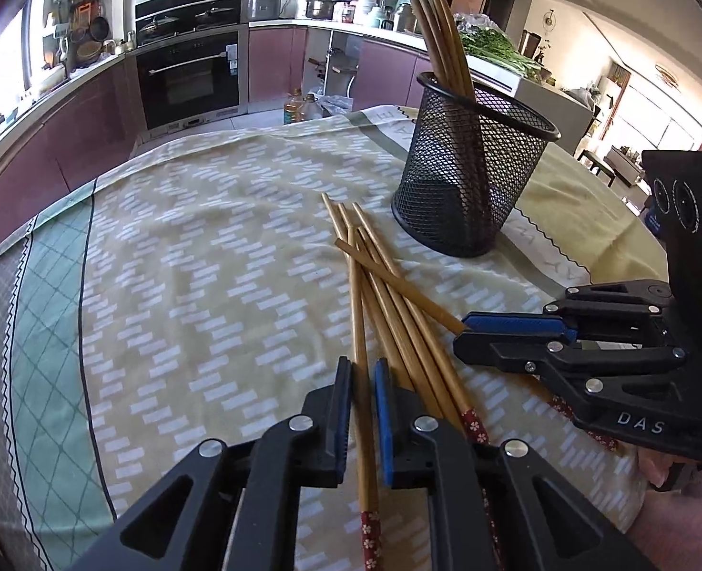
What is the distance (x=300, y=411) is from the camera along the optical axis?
11.6 cm

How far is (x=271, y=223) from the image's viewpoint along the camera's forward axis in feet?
0.59

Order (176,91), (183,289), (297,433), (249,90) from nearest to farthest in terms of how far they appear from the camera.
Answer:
(297,433)
(183,289)
(176,91)
(249,90)

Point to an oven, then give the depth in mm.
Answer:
[188,75], 1465 mm

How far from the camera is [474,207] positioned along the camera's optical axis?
0.16m

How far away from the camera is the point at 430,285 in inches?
6.48

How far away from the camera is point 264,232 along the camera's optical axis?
17.5 cm

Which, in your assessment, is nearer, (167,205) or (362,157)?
(167,205)

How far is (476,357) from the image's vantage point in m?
0.13

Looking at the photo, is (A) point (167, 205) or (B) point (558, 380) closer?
(B) point (558, 380)

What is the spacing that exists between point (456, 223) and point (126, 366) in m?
0.20

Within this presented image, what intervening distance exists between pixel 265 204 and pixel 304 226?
3.6cm

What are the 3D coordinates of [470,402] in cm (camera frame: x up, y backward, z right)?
(-5.3, -11.7, 5.4)

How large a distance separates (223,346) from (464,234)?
15.1 centimetres

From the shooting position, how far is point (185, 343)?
0.413ft

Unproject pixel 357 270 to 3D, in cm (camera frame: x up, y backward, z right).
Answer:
(0.8, -16.0, 0.3)

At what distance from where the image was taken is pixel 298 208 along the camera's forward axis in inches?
7.55

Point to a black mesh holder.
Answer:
(473, 175)

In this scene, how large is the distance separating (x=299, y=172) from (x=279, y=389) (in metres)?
0.16
